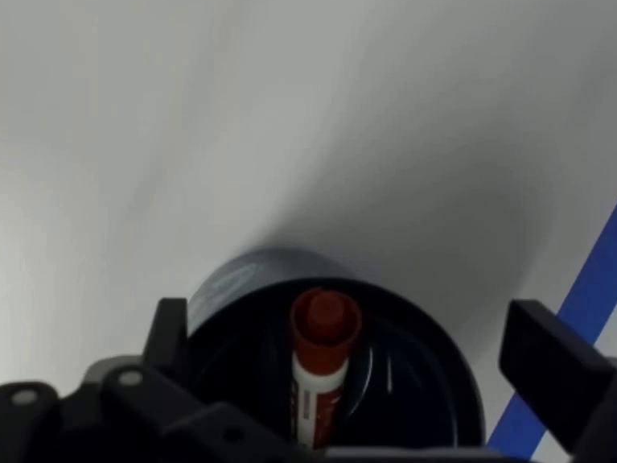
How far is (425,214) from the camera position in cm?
27.8

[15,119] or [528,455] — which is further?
[528,455]

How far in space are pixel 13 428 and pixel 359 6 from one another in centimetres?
22.3

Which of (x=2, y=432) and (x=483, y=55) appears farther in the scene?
(x=483, y=55)

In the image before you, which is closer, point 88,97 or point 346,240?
point 88,97

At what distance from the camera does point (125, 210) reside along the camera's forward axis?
25.0cm

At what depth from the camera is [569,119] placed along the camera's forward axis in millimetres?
285

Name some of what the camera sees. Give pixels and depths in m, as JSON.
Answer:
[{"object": "marker", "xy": [322, 349], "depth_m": 0.162}]

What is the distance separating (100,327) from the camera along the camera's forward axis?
254mm

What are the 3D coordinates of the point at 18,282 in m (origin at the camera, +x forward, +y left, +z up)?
(0.245, 0.127, -0.022)

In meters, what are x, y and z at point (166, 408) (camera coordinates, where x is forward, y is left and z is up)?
(0.101, 0.025, -0.031)

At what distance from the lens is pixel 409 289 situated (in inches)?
11.05

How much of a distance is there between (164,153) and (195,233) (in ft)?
0.122

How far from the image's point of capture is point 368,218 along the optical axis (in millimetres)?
273

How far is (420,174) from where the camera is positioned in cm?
27.5

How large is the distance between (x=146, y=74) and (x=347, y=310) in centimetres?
14.4

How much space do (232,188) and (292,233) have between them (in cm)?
3.4

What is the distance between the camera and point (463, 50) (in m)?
0.272
